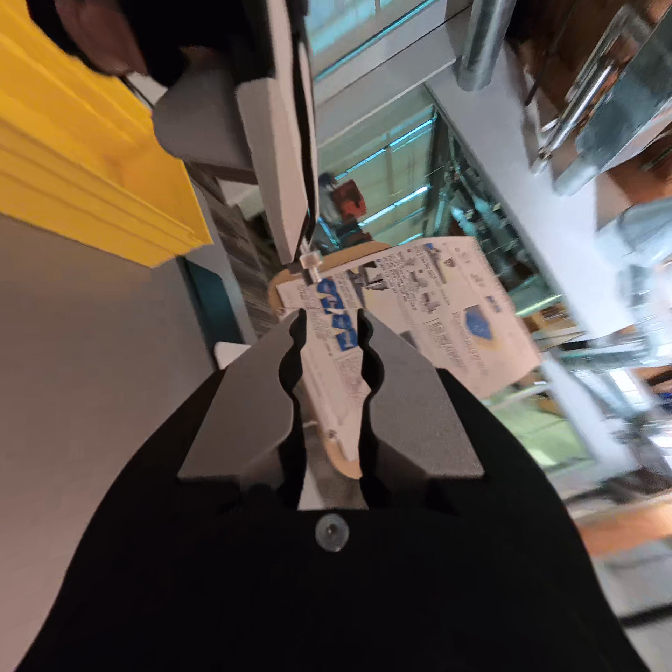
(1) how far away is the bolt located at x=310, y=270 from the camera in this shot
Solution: 0.138 meters
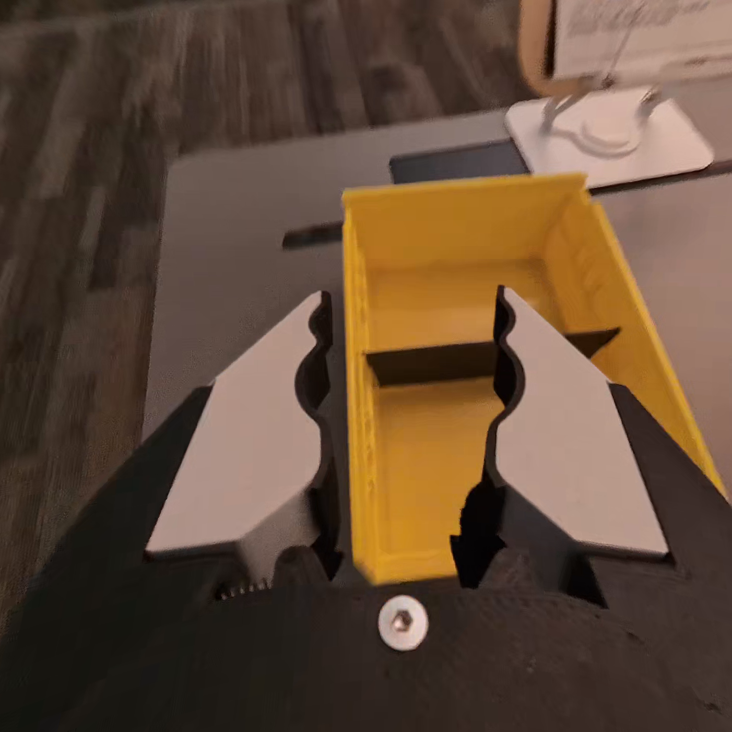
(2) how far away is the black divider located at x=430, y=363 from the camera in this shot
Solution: 0.340 meters
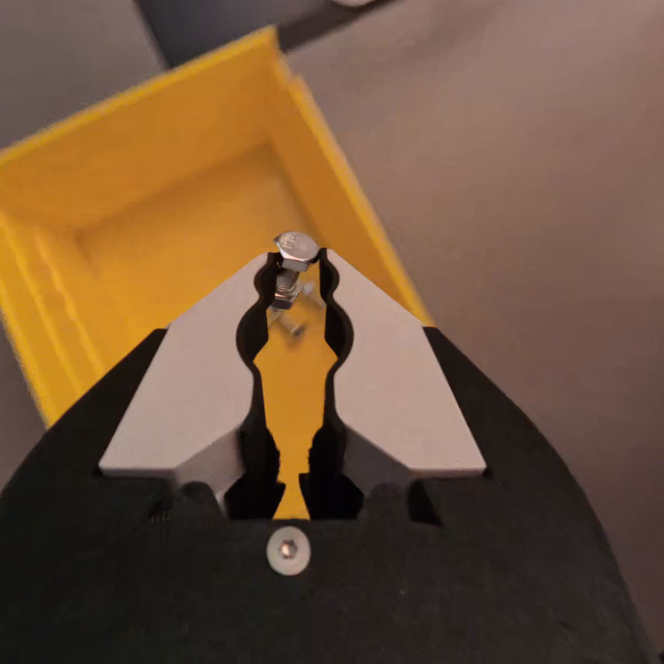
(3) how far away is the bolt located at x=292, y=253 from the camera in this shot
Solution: 0.136 meters
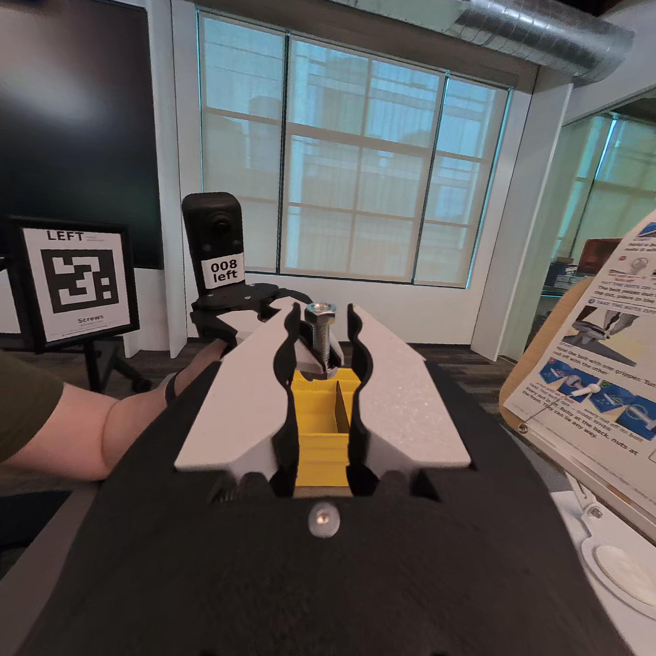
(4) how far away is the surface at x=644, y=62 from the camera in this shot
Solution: 2.049 meters
